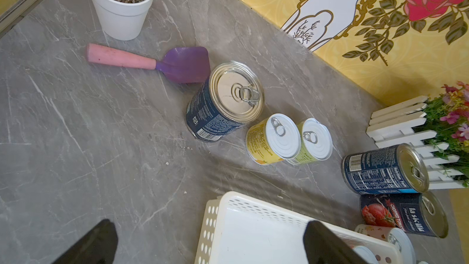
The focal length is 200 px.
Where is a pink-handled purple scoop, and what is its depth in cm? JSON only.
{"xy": [184, 64], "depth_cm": 36.4}
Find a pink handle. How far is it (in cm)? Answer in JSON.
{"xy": [105, 55], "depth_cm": 29.2}
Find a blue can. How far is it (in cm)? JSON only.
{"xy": [388, 170], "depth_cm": 37.3}
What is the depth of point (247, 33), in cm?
47.7
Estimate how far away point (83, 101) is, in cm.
29.0
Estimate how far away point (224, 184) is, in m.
0.335
